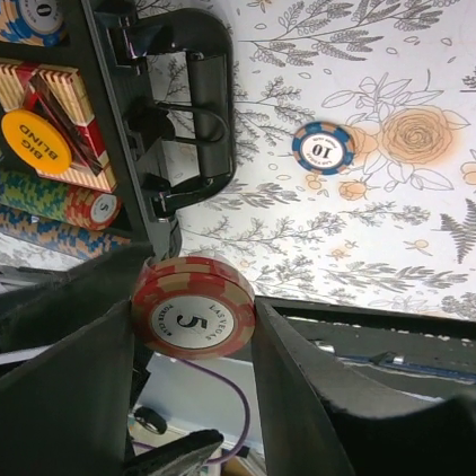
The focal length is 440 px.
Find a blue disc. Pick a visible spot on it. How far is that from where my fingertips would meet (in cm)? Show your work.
Where the fingertips would meet: at (193, 313), depth ≈ 14.9 cm
Blue disc: at (320, 143), depth ≈ 28.2 cm
Ahead = object depth - fingertip depth = 28.2 - 14.9 = 13.3 cm
Right of the fingertips ≈ 8.0 cm
Down from the fingertips ≈ -9.3 cm
Distance = sqrt(ahead^2 + right^2 + down^2) = sqrt(13.3^2 + 8.0^2 + (-9.3)^2) = 18.1 cm
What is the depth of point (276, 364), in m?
0.096
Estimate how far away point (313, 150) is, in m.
0.289
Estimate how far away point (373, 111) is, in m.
0.254
